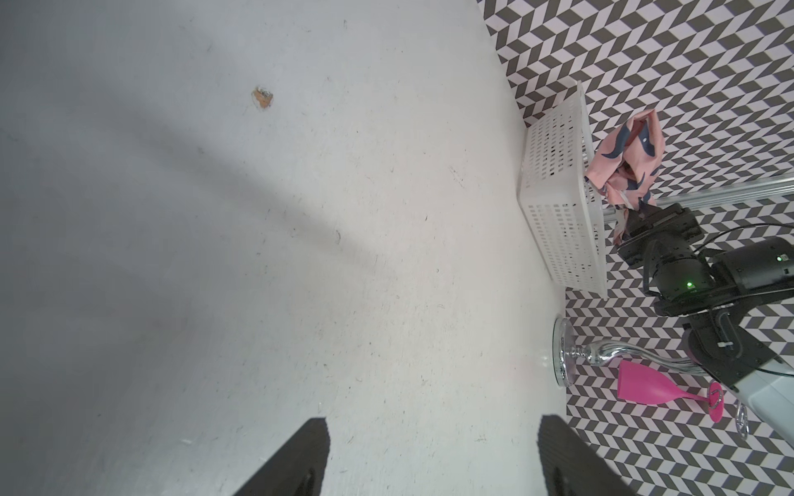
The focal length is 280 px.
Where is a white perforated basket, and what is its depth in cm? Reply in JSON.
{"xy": [560, 202], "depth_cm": 44.9}
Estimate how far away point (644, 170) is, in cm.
41.4
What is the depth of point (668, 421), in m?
0.631
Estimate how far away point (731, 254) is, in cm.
37.2
